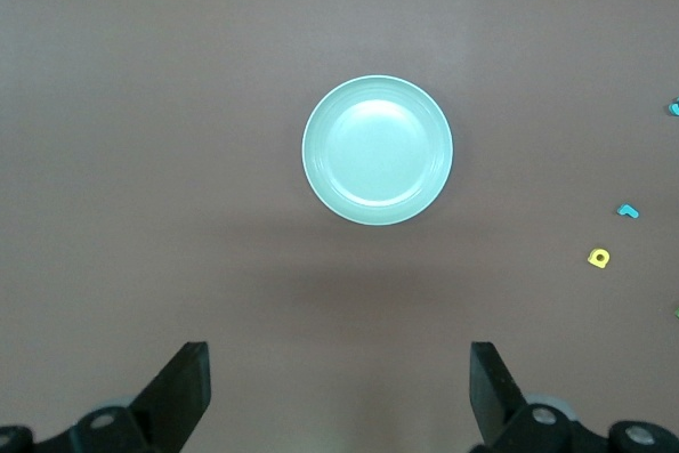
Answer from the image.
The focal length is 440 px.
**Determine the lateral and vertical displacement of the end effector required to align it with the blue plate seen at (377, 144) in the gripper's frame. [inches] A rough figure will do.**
Move 1 inch right and 3 inches up.

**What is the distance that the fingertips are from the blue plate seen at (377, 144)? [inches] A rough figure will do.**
Close to 18 inches.

